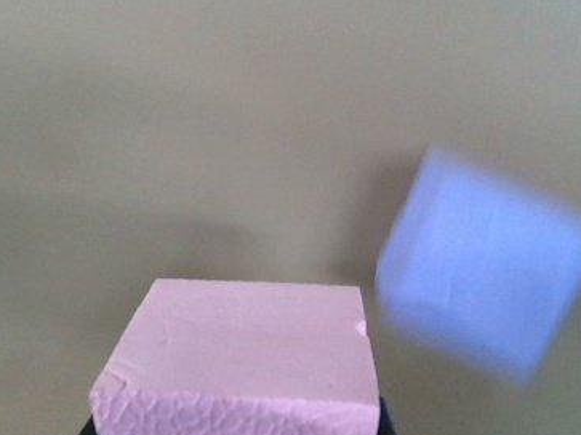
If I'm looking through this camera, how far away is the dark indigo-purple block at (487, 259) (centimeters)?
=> 22.4
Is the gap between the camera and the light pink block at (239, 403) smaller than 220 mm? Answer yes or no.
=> Yes
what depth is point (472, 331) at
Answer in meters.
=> 0.231
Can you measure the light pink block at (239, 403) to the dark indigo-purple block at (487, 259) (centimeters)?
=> 13.2
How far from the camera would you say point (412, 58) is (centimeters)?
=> 25.8
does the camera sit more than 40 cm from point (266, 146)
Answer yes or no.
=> No
